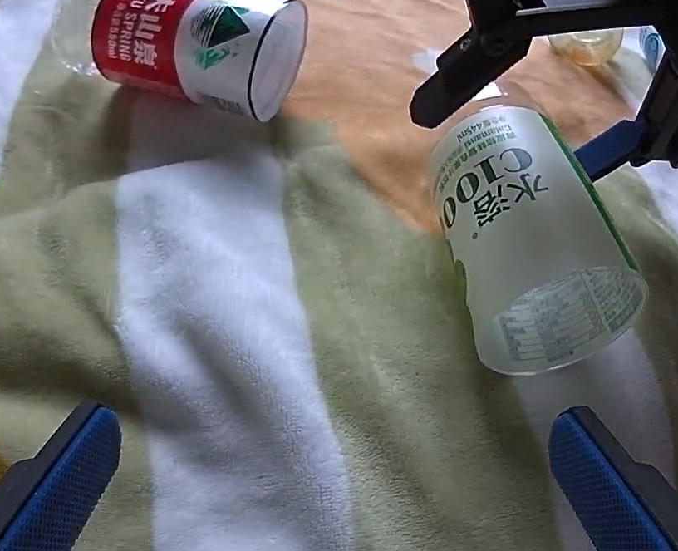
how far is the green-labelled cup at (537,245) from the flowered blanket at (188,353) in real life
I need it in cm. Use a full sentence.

A straight line from the flowered blanket at (188,353) to the green-labelled cup at (537,245) would be 11.7 cm long.

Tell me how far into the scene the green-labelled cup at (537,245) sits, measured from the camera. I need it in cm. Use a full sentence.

From the look of it, the green-labelled cup at (537,245) is 15.5 cm from the camera.

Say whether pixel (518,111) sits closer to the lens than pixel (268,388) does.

No

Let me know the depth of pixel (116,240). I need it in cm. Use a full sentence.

Pixel (116,240) has a depth from the camera of 17.8 cm.

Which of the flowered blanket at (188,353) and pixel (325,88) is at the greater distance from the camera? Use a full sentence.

Between the flowered blanket at (188,353) and pixel (325,88), the greater distance from the camera belongs to pixel (325,88).

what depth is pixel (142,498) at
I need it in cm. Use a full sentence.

Along the camera's viewing axis, pixel (142,498) is 13.8 cm out.

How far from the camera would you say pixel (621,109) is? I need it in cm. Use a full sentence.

Seen from the camera, pixel (621,109) lies at a depth of 31.2 cm.

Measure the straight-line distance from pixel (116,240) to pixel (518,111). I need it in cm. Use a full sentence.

Pixel (518,111) lies at a distance from pixel (116,240) of about 16.1 cm.

